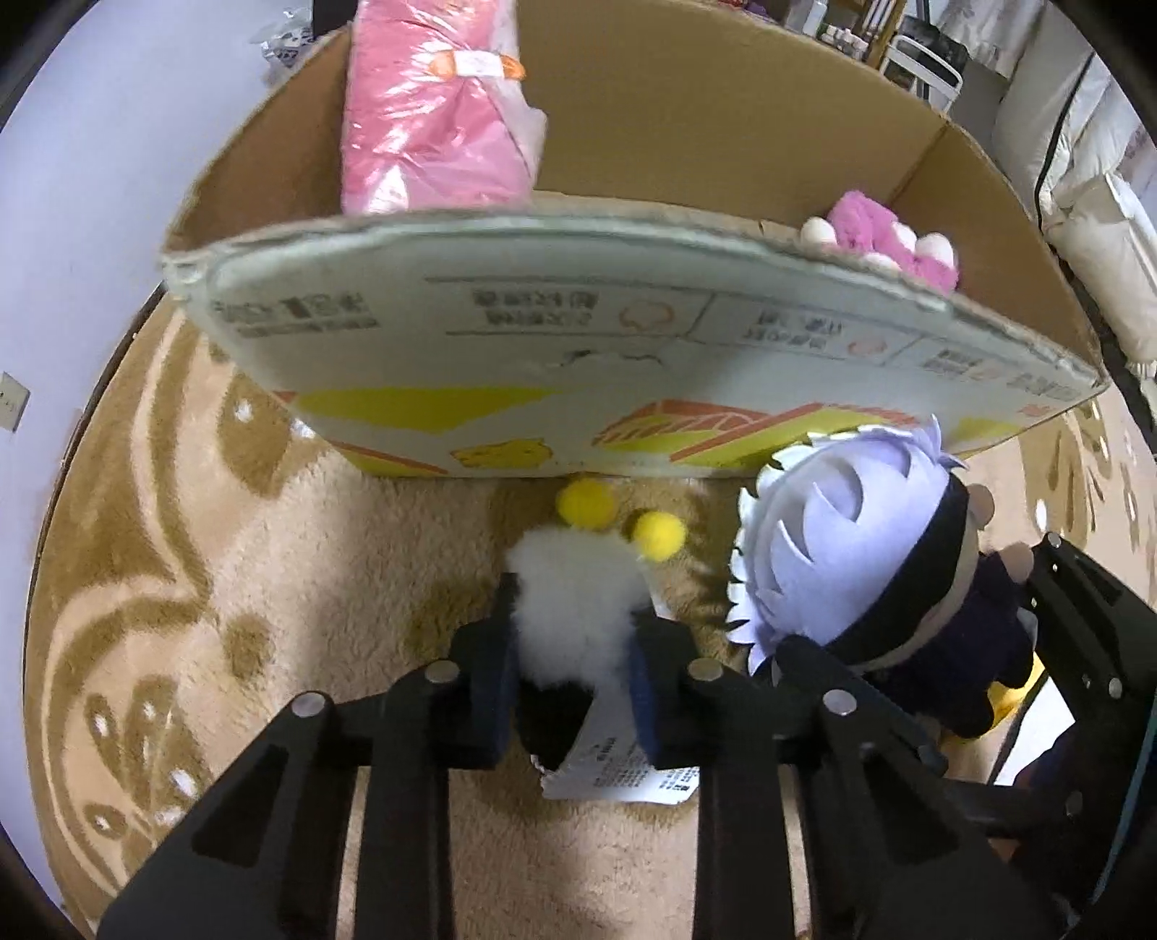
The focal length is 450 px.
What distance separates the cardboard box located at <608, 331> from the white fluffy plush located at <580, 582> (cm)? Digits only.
6.6

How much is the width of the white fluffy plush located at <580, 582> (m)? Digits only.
0.032

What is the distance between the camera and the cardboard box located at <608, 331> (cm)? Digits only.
6.1

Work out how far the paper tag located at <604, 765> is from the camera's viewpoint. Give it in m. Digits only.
0.090

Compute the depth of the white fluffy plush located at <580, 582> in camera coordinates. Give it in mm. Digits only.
107

